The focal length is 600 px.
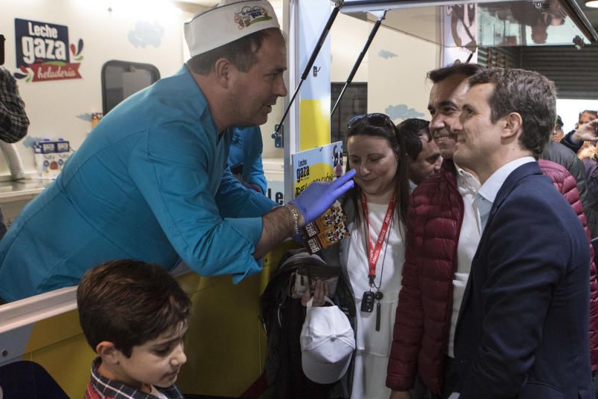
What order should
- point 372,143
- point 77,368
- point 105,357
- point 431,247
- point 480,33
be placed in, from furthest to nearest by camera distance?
1. point 480,33
2. point 372,143
3. point 431,247
4. point 77,368
5. point 105,357

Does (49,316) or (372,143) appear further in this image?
(372,143)

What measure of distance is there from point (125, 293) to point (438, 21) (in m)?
3.20

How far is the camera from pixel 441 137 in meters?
2.84

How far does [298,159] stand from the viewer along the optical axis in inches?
137

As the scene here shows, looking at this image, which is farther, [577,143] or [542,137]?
[577,143]

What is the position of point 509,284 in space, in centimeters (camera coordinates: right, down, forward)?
(63, 25, 176)

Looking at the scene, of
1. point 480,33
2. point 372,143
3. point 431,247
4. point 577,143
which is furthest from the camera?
point 577,143

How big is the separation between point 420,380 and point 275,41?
1.64 metres

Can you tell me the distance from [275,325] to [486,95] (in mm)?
1435

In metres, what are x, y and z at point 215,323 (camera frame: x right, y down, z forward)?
(-0.36, 0.54, 2.62)

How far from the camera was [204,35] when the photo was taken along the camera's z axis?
2287 millimetres

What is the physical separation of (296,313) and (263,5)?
1.35 metres

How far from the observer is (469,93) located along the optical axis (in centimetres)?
212

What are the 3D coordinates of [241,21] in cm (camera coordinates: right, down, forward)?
(-21, -66, 227)

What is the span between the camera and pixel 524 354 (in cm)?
174

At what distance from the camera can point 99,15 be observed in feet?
21.4

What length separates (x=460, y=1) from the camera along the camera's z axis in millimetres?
3221

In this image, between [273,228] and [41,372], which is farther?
[273,228]

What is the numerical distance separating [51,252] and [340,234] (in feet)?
3.97

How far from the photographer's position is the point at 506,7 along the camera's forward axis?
10.9 feet

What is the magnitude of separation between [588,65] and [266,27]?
13531 millimetres

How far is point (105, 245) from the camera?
6.96 feet
